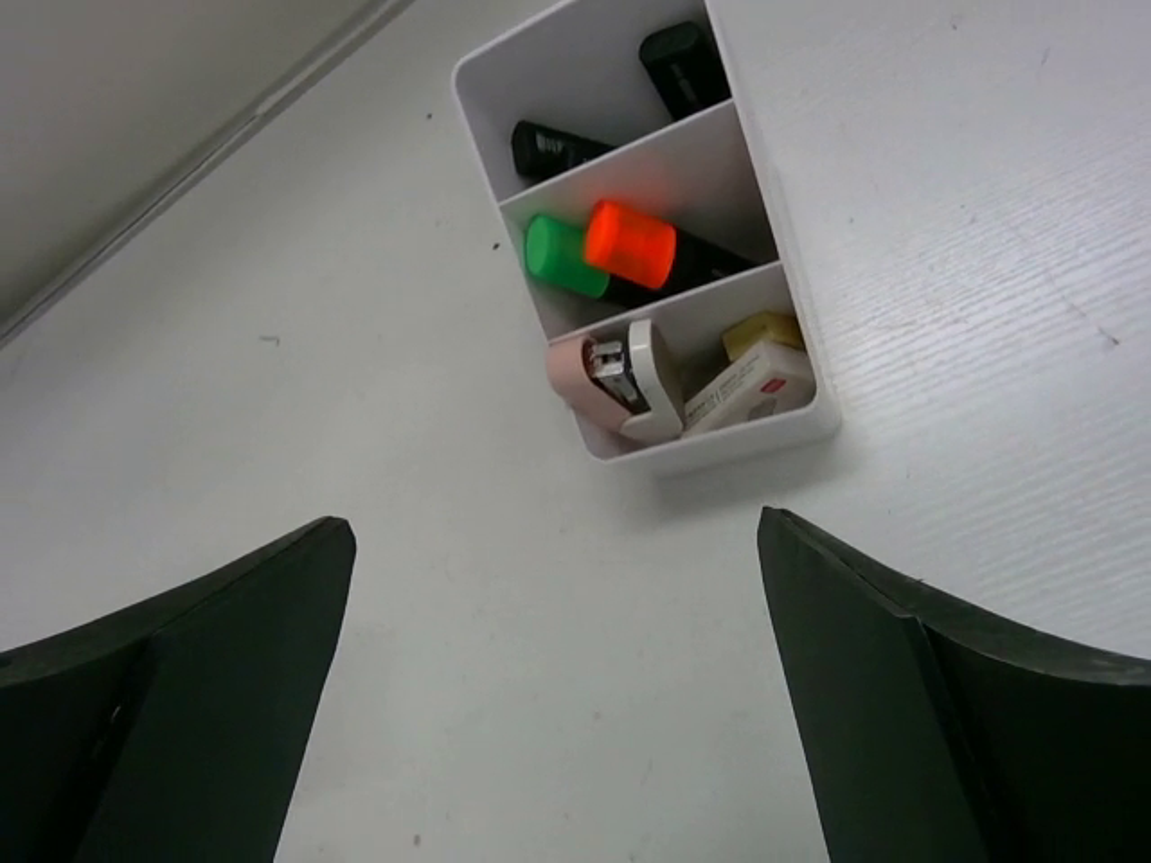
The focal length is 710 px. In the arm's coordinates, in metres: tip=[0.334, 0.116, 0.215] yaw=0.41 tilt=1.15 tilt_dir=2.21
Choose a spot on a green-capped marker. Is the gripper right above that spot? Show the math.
Green-capped marker: at (553, 247)
Going straight down, the gripper lands at: (769, 562)
Gap right in the image ≈ -0.046 m
Gap up in the image ≈ 0.115 m
Image right, in the arm's axes = (cos(yaw), sin(yaw)) = (cos(0.41), sin(0.41)) = (0.917, 0.399)
Image up, in the arm's axes = (-sin(yaw), cos(yaw)) = (-0.399, 0.917)
Move = gap right × image right + gap up × image up = -0.046 × (0.917, 0.399) + 0.115 × (-0.399, 0.917) = (-0.088, 0.087) m
Goal = tip + move = (0.334, 0.116) + (-0.088, 0.087) = (0.246, 0.203) m
Distance to move = √((-0.088)² + 0.087²) = 0.124 m
Lined up (within 0.02 m)? 0.124 ≥ 0.02, so no
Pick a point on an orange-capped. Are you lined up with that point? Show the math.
Orange-capped: at (630, 243)
Going straight down, the gripper lands at: (769, 562)
Gap right in the image ≈ -0.022 m
Gap up in the image ≈ 0.118 m
Image right, in the arm's axes = (cos(yaw), sin(yaw)) = (cos(0.41), sin(0.41)) = (0.917, 0.399)
Image up, in the arm's axes = (-sin(yaw), cos(yaw)) = (-0.399, 0.917)
Move = gap right × image right + gap up × image up = -0.022 × (0.917, 0.399) + 0.118 × (-0.399, 0.917) = (-0.067, 0.099) m
Goal = tip + move = (0.334, 0.116) + (-0.067, 0.099) = (0.267, 0.215) m
Distance to move = √((-0.067)² + 0.099²) = 0.120 m
Lined up (within 0.02 m)? 0.120 ≥ 0.02, so no
